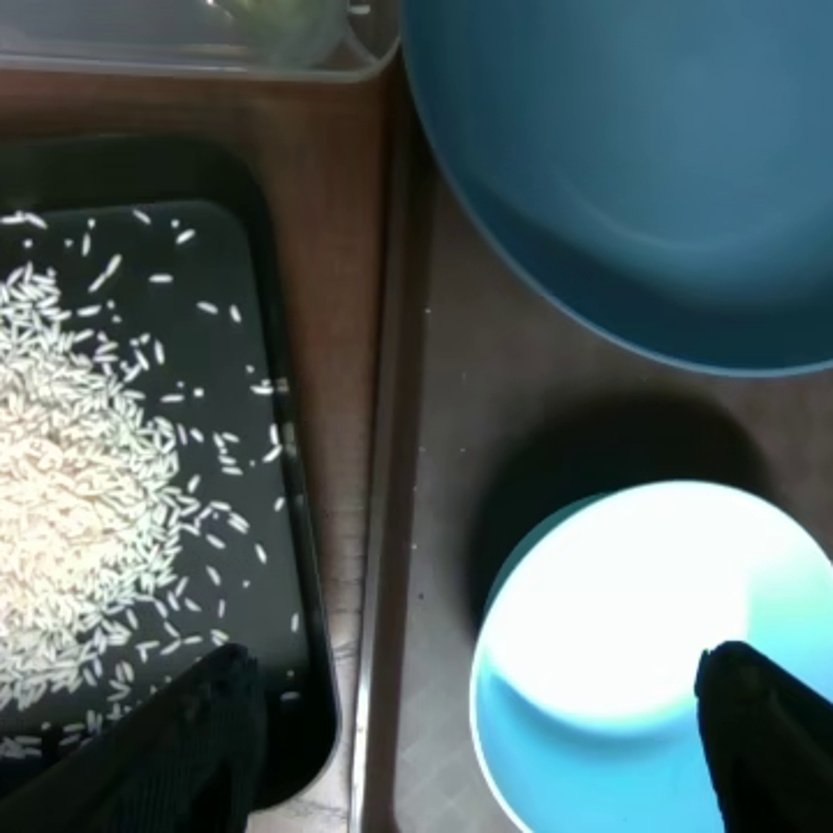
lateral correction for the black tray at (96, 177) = left
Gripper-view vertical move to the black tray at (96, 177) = up
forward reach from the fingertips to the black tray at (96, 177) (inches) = 6.3
